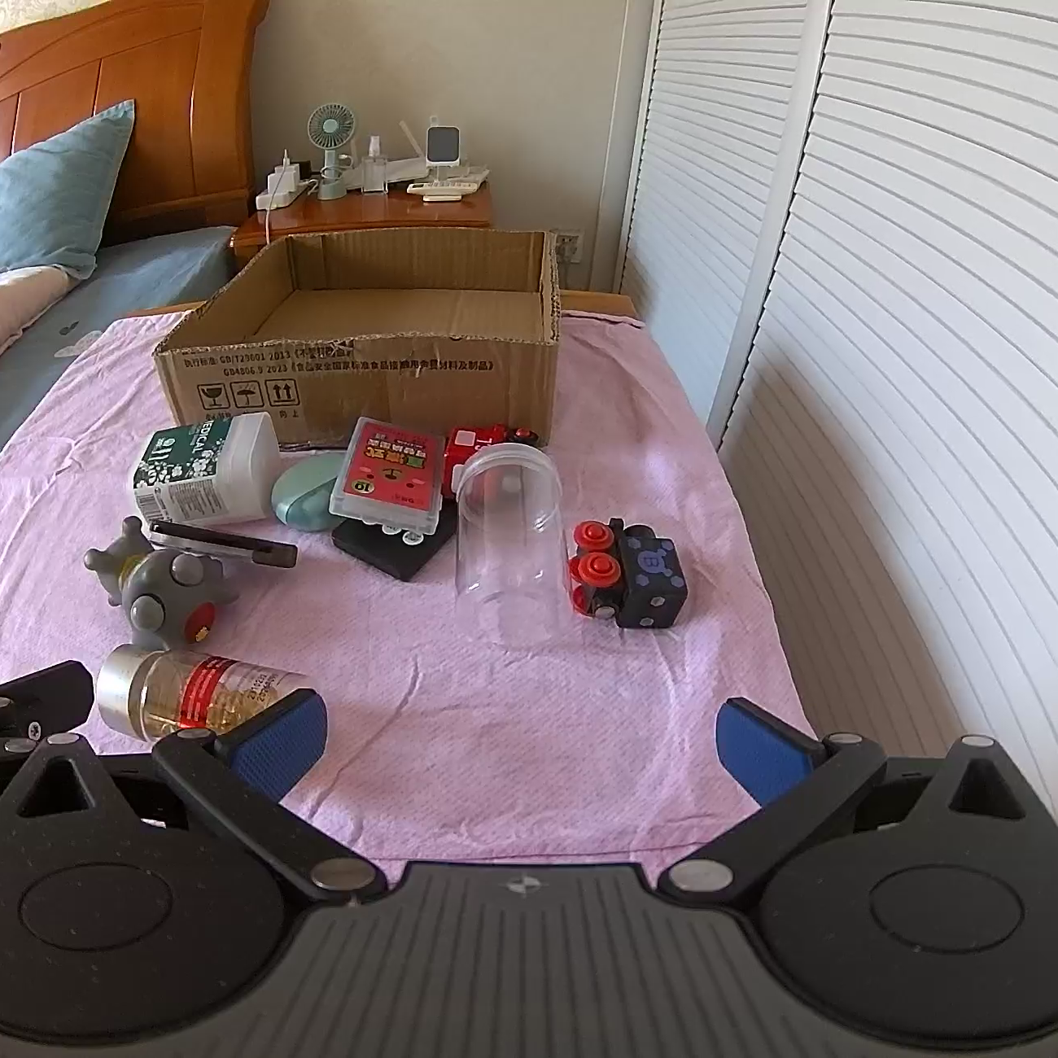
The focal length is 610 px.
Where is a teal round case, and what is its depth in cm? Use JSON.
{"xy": [308, 492], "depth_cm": 30.8}
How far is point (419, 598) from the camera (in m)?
0.289
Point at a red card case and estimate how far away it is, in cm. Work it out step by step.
Position in the image: (393, 481)
Edge pixels: (344, 461), (442, 496)
Size in pixels = sqrt((442 - 344)^2 + (496 - 461)^2) = 104 px
Physical size ≈ 5.6 cm
Distance = focal length * physical size / size in pixels = 610 * 5.6 / 104 = 32.8 cm
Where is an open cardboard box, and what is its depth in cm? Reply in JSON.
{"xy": [373, 382], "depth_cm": 33.0}
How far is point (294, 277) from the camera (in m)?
0.501
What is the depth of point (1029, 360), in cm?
27.0
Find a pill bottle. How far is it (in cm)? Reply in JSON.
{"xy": [193, 684], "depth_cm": 19.8}
